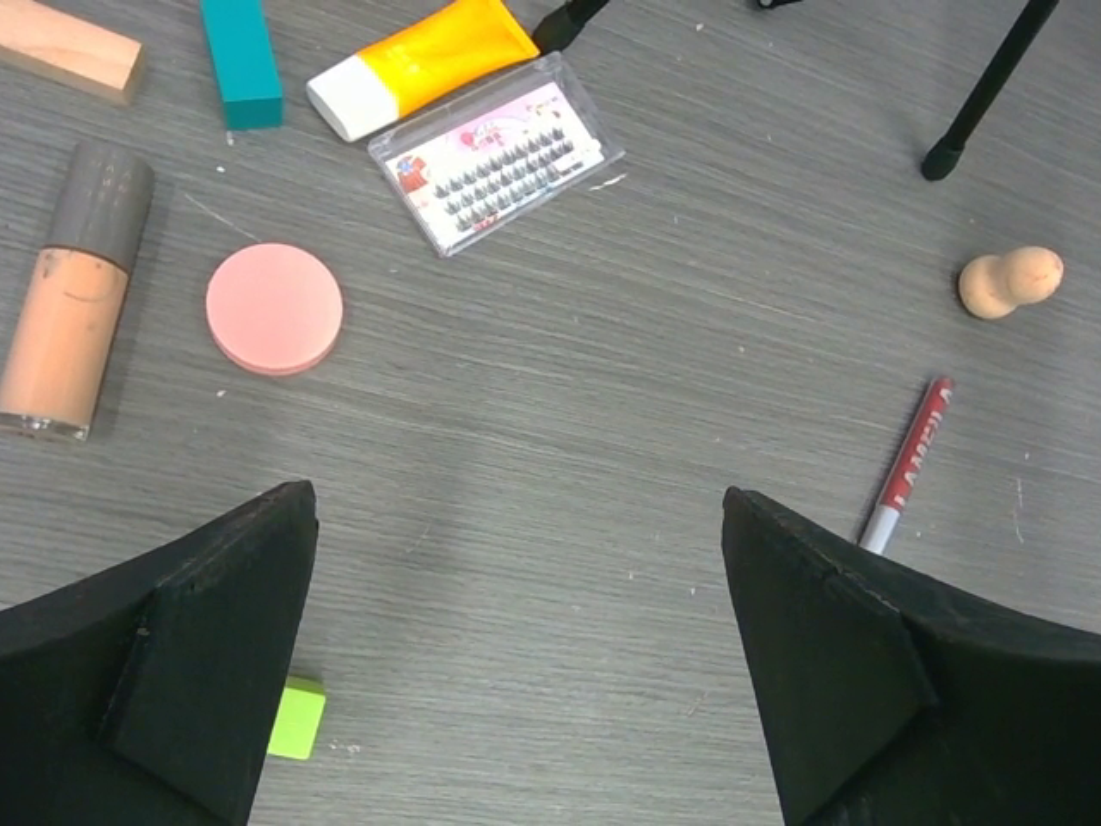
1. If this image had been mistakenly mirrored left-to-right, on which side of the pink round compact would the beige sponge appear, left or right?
left
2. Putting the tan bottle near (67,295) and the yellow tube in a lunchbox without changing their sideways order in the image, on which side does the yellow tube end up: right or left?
right
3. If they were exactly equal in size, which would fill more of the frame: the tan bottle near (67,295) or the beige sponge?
the tan bottle
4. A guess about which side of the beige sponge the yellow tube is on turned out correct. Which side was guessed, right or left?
left
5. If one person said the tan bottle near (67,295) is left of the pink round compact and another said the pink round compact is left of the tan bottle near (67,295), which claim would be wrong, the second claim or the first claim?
the second claim
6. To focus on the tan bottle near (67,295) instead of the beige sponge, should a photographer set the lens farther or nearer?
nearer
